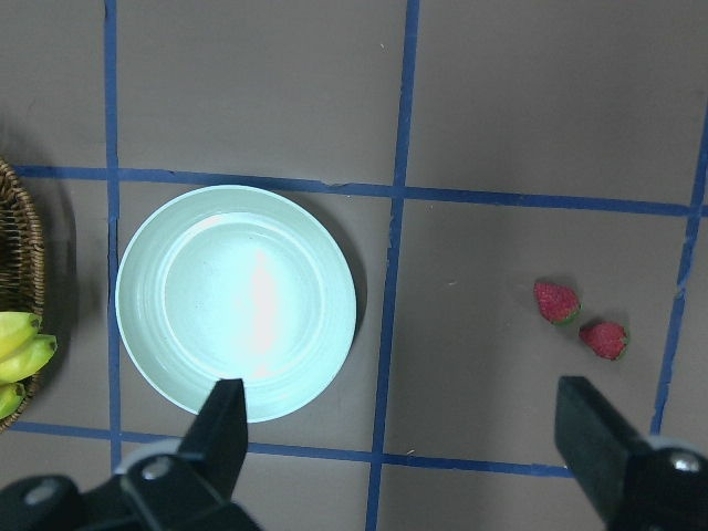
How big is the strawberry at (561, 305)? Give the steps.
Actual size ≈ 3.2 cm
Opposite edges: (537, 300), (579, 309)
Apparent size = sqrt((579 - 537)^2 + (309 - 300)^2) = 43 px
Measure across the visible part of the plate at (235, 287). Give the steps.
Actual size ≈ 19.5 cm
Opposite edges: (116, 282), (354, 321)
Apparent size = sqrt((354 - 116)^2 + (321 - 282)^2) = 241 px
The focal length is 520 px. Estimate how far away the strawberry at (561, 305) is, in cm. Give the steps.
Distance from the camera = focal length * actual size / apparent size = 520 * 3.2 / 43 = 38.7 cm
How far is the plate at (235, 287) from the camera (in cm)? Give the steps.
Distance from the camera = focal length * actual size / apparent size = 520 * 19.5 / 241 = 42.1 cm
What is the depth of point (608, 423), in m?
0.12
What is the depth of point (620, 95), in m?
0.40
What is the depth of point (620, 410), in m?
0.45
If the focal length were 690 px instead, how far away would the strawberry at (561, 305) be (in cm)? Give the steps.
Distance from the camera = focal length * actual size / apparent size = 690 * 3.2 / 43 = 51.3 cm
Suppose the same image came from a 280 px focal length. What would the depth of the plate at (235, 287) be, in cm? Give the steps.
Distance from the camera = focal length * actual size / apparent size = 280 * 19.5 / 241 = 22.7 cm
